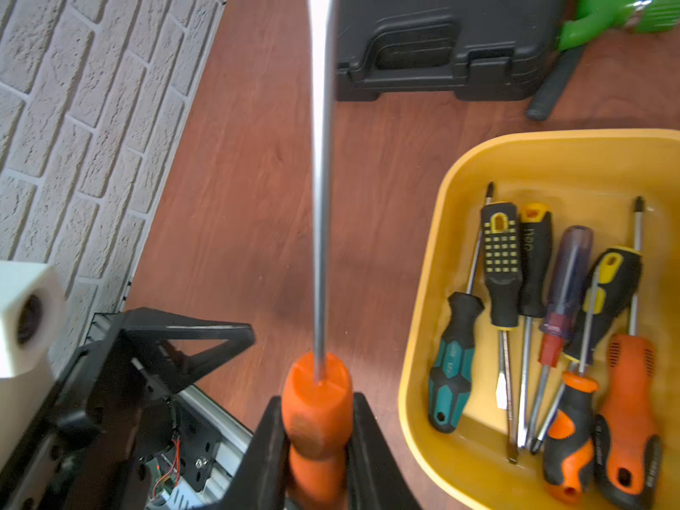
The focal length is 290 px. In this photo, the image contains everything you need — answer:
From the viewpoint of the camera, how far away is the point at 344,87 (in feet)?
1.169

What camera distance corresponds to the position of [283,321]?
355 millimetres

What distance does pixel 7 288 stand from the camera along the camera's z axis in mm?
97

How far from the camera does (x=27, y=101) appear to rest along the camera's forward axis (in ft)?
1.392

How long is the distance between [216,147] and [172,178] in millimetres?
116

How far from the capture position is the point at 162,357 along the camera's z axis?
18.7 centimetres

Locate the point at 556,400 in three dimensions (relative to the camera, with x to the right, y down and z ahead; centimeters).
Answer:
(16.0, 10.1, 22.6)

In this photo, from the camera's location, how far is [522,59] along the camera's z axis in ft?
0.821

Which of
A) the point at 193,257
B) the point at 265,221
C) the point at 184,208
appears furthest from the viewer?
the point at 184,208

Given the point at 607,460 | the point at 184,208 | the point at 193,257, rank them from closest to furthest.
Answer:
1. the point at 607,460
2. the point at 193,257
3. the point at 184,208

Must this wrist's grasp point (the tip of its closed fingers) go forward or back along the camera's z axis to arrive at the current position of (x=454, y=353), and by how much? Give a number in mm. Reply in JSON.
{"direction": "forward", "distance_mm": 148}

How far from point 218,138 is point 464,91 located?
39.7cm

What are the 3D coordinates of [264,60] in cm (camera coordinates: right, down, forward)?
(-13.2, -31.5, 48.2)

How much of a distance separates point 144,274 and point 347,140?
1.373 ft

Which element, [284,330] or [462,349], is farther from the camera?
[284,330]

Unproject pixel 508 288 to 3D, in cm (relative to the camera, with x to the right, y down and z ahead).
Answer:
(12.8, 2.4, 22.9)

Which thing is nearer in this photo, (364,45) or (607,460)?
(607,460)

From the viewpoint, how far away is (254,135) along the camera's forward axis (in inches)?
17.91

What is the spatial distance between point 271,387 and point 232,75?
507mm

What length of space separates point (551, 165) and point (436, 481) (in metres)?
0.238

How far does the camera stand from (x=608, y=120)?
0.262 m

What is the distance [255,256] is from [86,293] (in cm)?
44.1

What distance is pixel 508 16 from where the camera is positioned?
0.841 ft

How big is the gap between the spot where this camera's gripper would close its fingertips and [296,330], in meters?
0.257

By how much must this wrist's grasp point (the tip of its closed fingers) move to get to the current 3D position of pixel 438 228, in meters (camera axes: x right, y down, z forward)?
(0.085, -0.069, 0.141)

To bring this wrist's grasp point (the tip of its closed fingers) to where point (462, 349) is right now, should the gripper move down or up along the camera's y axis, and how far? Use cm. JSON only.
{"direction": "down", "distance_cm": 2.3}
